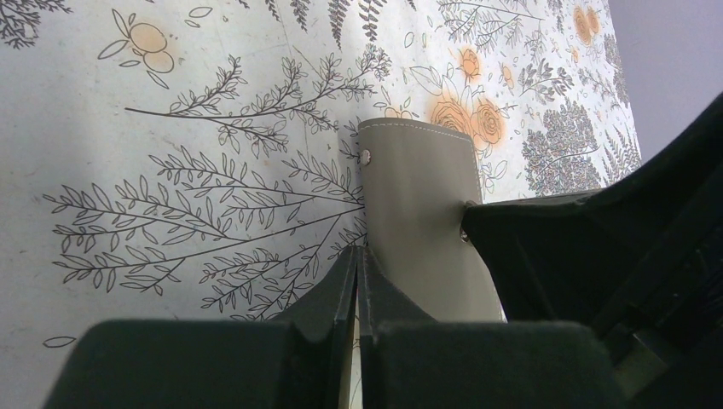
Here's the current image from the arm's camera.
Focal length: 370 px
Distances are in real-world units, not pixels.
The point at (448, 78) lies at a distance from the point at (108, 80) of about 0.168 m.
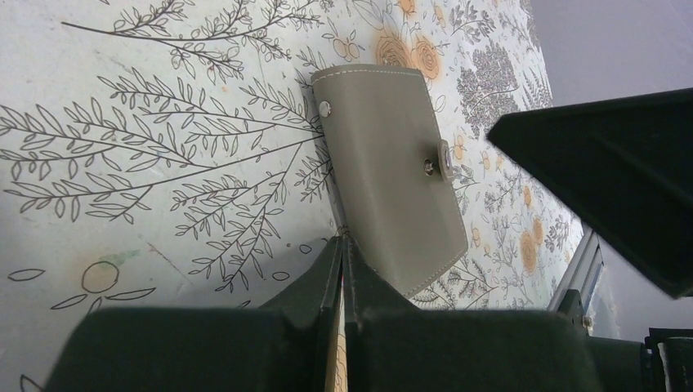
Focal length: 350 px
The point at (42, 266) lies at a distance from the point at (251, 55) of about 0.096 m.
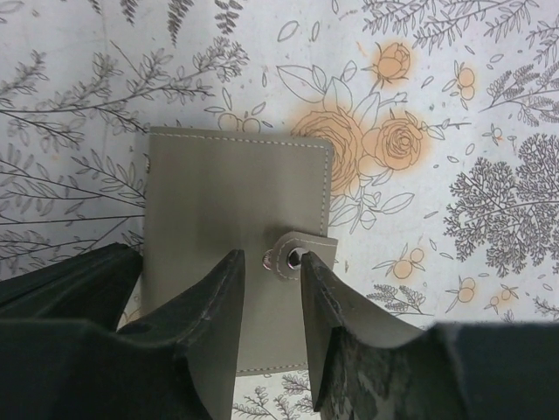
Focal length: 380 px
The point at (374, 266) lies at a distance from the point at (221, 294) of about 0.122 m.
